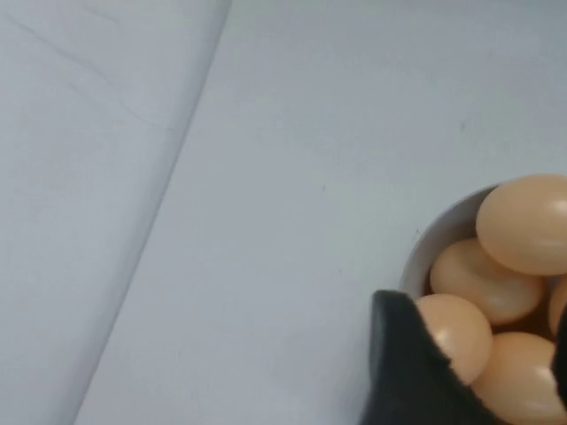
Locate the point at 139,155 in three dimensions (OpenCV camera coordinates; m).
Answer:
(-0.117, -0.050, 0.434)

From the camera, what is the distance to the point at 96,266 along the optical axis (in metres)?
0.432

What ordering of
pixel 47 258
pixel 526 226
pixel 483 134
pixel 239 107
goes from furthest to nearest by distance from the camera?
pixel 239 107
pixel 47 258
pixel 483 134
pixel 526 226

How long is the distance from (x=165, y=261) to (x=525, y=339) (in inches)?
11.84

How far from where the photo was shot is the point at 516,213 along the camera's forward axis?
23.5 centimetres

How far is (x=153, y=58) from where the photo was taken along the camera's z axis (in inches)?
16.53

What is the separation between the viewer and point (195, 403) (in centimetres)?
41.2

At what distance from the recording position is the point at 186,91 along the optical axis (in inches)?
18.10

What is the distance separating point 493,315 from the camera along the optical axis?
261 millimetres

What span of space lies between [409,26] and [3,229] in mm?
308

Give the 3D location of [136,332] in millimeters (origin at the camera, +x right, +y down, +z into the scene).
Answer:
(-128, 99, 465)

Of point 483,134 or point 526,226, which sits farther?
point 483,134

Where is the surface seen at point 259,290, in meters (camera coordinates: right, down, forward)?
(-0.020, 0.055, 0.402)

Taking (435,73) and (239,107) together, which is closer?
(435,73)

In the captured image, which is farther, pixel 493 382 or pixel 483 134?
pixel 483 134

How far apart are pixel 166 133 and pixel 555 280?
1.038 feet

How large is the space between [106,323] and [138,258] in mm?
61

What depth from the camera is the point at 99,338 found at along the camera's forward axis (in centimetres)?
46.1

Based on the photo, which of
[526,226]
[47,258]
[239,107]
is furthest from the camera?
[239,107]

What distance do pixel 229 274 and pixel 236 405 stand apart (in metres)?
0.097

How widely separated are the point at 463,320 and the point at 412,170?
13.3cm

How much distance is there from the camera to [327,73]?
411 millimetres

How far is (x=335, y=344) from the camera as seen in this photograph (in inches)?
14.08
